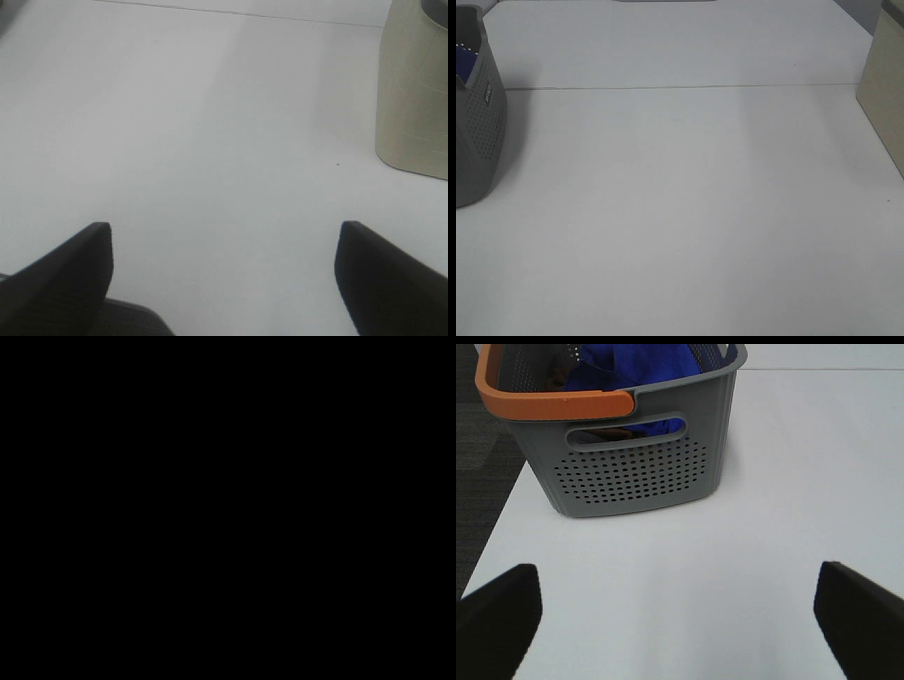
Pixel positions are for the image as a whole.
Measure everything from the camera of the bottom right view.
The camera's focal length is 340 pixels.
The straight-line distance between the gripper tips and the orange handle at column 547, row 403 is 245 mm.
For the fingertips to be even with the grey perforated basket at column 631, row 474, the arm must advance 281 mm.
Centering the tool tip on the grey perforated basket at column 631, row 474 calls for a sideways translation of 51 mm to the left.
